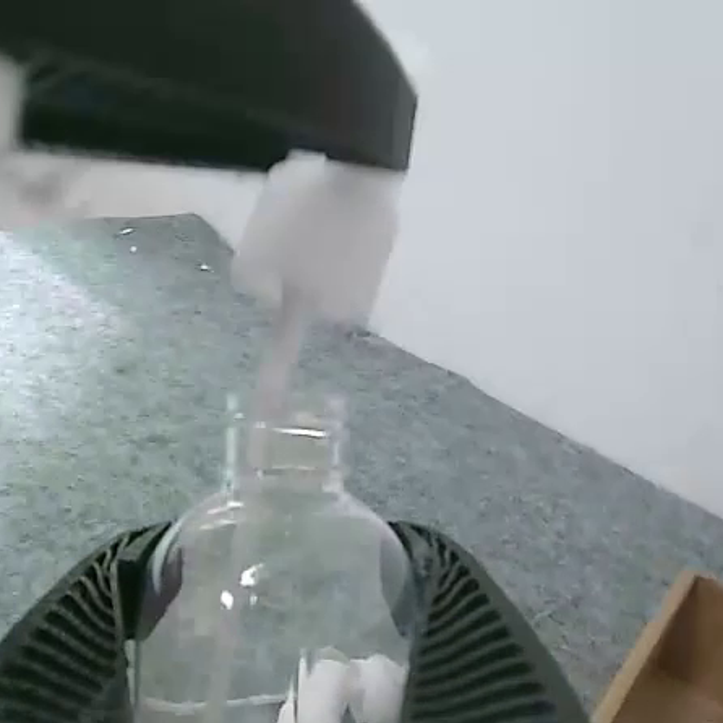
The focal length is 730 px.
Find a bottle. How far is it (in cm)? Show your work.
Location: (274, 647)
Edges: (148, 587), (412, 587)
Apparent size = 412 - 148 = 264 px
Physical size: about 3.9 cm
Depth = focal length * physical size / apparent size = 730 * 3.9 / 264 = 10.8 cm
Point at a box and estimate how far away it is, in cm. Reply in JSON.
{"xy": [699, 663], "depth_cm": 31.5}
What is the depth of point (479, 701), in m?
0.09
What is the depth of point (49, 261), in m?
0.60
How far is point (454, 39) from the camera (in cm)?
50.4
